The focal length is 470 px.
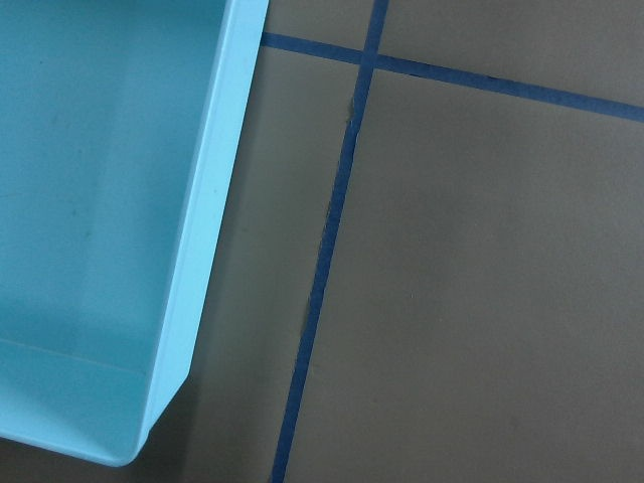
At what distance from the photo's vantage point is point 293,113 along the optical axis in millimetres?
340

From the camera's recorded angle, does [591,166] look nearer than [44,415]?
No

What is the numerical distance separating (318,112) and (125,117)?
14.3cm

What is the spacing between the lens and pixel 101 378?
33.0 centimetres

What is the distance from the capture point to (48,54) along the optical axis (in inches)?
13.58

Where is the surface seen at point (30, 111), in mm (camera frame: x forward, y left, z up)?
(347, 219, 96)

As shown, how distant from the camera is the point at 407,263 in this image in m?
0.340

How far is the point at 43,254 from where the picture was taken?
1.147 feet

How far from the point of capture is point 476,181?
0.336 metres

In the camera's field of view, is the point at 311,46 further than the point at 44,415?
Yes

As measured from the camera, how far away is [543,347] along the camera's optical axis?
0.337m

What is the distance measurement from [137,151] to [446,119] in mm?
227

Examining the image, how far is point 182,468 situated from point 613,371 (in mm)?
325

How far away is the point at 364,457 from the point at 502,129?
260 mm

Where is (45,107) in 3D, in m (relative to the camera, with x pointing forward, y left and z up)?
(0.346, 0.207, 0.099)

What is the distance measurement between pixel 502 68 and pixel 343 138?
0.405 feet

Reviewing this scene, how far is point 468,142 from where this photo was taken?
33.5cm

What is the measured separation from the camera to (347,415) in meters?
0.345

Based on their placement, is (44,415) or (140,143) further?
(140,143)

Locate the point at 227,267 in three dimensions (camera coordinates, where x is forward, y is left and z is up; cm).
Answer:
(34.5, 7.1, -2.0)

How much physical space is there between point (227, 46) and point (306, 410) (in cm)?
25.2
